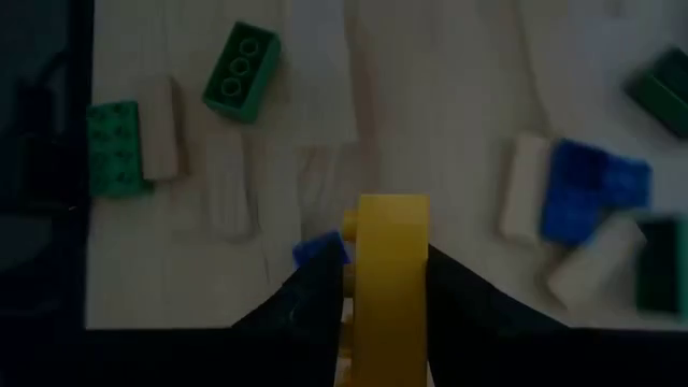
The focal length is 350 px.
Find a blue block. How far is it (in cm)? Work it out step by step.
Position in the image: (627, 188)
Endpoints: (625, 207), (630, 159)
Size in the image = √((630 − 625)² + (207 − 159)²) = 48 px
Physical size ≈ 3.3 cm
Distance from the camera = focal length × physical size ÷ size in the image = 350 × 3.3 ÷ 48 = 24.1 cm
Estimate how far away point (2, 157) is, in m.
0.195
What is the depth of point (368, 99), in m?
0.259
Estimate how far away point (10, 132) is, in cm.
20.0
